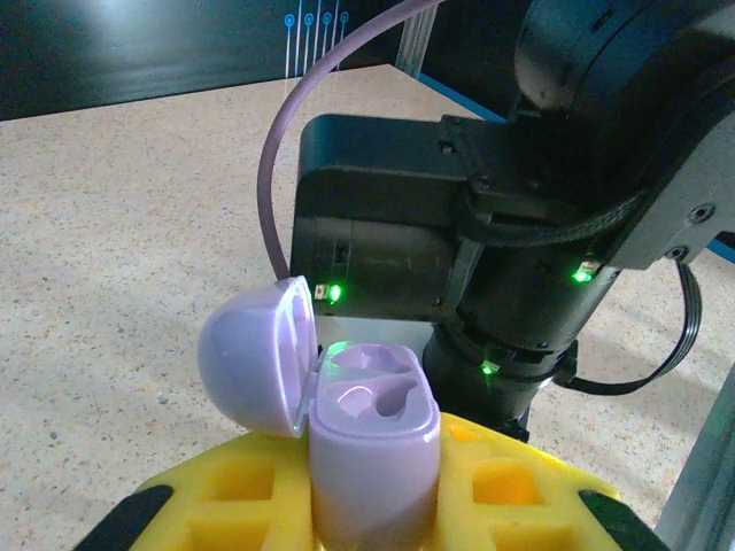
How far back from the lens is the pale lavender plastic charging case at (373, 448) (metres)? No need to be exact.
0.06m
How far back from the lens is the rounded hinged lid at (258, 356) (metres)? No need to be exact.
0.06m
How far back from the lens is point (247, 257) (metres)? No need to be exact.
0.42m
How far back from the lens is point (136, 253) (metres)? No need to be exact.
0.40m
How far back from the lens is point (502, 59) (metres)? No need to be exact.
0.76m
How far back from the lens is point (662, 23) (metres)? No need to be exact.
0.10m
How far are point (502, 59) and the rounded hinged lid at (258, 356) from each other (metres)? No need to be exact.
0.84m
Can you tell how far point (117, 526) is from the camera (metres)? No need to be exact.
0.05m
